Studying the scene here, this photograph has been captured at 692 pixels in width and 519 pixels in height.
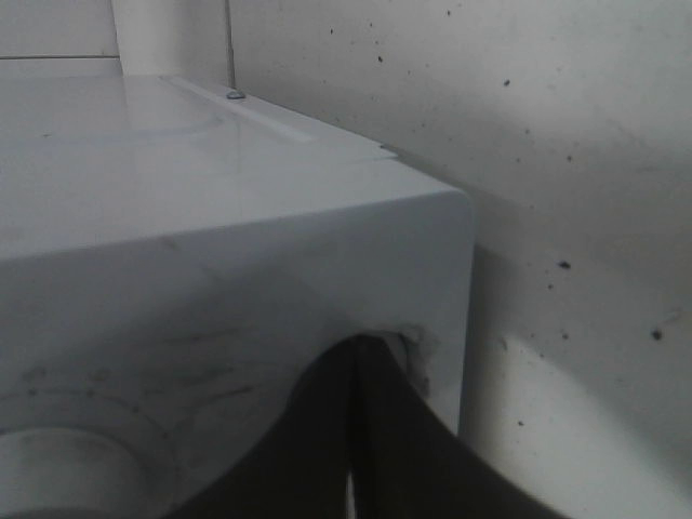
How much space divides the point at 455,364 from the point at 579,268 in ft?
0.12

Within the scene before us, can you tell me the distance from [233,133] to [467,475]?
0.13 m

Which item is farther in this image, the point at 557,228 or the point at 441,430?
the point at 557,228

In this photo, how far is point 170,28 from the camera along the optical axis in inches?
18.35

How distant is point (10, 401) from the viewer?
0.278 ft

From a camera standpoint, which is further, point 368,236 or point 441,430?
point 368,236

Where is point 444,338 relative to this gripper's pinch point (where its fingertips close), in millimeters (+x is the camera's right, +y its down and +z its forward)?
(23, -8, 4)

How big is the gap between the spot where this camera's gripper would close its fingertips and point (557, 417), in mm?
53

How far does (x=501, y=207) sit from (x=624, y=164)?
0.118ft

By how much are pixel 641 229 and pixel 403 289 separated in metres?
0.05

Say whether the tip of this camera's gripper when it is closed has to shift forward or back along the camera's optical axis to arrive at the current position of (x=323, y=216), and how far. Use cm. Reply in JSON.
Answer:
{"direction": "back", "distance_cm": 1.9}

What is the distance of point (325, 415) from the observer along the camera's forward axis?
85 millimetres

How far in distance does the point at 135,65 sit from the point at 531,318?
2.180 ft

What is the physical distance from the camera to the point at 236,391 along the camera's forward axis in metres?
0.10

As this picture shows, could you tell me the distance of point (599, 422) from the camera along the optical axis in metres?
0.12

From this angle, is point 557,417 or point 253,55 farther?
point 253,55

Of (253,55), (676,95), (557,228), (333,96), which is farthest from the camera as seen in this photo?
(253,55)

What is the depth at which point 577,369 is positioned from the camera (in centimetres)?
12.2

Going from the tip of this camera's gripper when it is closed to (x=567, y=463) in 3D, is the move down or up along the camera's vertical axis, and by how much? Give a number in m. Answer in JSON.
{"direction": "down", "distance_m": 0.022}

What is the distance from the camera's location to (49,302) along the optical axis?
0.273 ft

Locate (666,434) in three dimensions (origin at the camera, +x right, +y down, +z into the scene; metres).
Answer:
(0.061, 0.037, 0.104)

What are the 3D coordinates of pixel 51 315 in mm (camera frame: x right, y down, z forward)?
(-45, 12, 84)

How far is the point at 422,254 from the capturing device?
0.11m

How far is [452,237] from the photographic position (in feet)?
0.38

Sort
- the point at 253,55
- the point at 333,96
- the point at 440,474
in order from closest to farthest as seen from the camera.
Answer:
the point at 440,474, the point at 333,96, the point at 253,55

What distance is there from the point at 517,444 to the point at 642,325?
5.6cm

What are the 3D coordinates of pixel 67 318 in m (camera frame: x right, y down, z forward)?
(-0.043, 0.013, 0.085)
